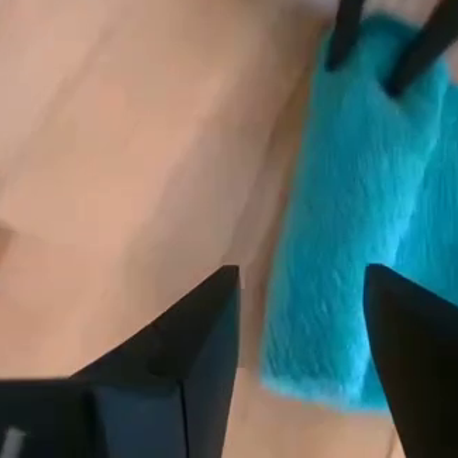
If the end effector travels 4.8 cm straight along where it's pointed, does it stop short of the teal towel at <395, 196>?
yep

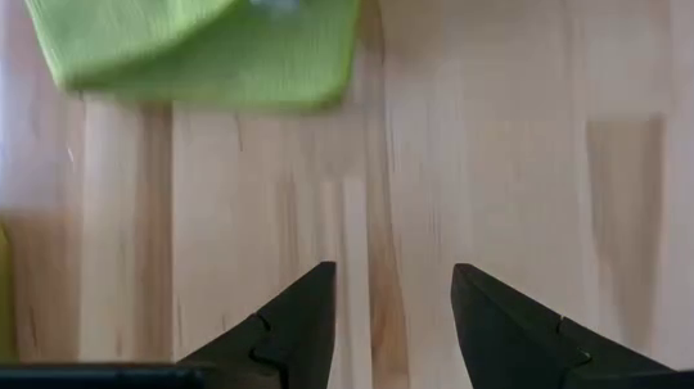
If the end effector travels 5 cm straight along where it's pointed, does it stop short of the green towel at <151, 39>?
yep

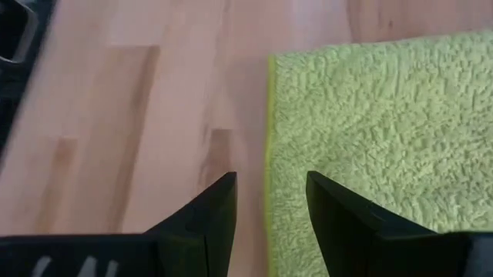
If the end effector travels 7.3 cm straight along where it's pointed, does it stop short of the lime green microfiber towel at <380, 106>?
nope

